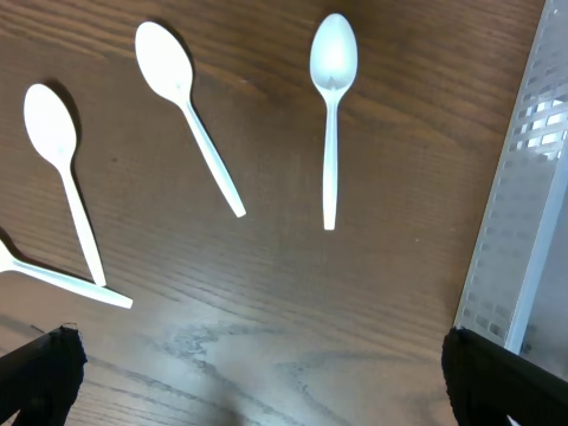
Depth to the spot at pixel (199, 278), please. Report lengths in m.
Roughly 0.32 m
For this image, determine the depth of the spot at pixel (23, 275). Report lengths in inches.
Roughly 12 in
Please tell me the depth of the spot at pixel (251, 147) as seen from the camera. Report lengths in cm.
Roughly 31 cm
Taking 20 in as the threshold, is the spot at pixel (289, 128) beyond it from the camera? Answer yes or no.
No
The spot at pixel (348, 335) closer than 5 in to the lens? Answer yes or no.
No
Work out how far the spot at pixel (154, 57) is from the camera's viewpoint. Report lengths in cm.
Roughly 30 cm
